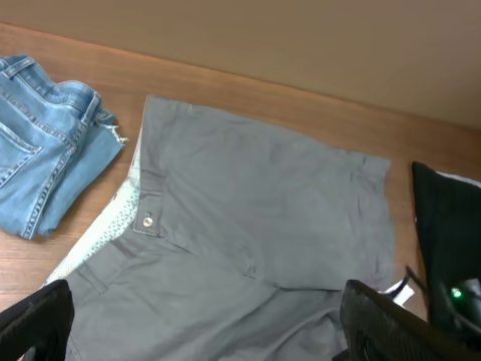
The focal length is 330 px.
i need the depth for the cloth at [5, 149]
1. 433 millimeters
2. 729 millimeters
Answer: 1
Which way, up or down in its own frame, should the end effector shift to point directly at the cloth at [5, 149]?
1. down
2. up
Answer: 1
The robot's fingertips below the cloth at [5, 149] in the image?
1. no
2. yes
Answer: 2
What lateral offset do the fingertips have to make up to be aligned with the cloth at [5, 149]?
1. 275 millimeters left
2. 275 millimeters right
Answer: 1
